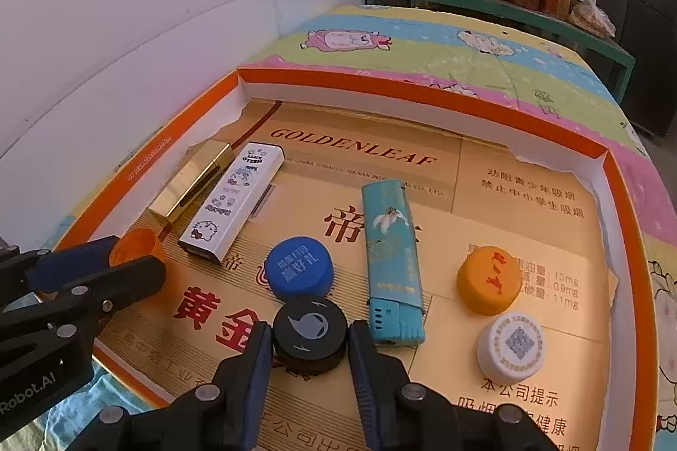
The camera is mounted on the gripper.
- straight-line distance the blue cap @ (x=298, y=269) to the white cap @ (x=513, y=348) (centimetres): 9.6
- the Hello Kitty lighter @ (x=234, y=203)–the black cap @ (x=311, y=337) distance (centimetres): 8.5
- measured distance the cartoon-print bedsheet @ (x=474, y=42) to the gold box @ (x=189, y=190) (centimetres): 42.9
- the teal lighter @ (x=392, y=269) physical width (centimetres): 2.2
